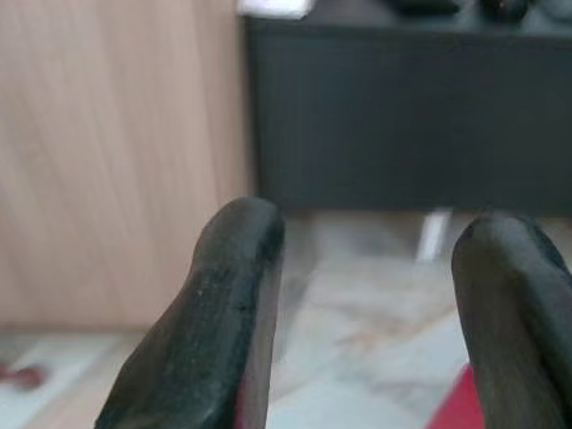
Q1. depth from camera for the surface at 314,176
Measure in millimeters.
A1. 905

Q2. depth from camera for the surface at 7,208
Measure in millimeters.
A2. 750

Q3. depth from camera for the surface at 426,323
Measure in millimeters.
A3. 1026

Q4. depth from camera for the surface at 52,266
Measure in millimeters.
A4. 826

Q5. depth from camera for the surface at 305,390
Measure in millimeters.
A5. 916

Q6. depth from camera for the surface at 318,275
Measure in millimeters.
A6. 1128

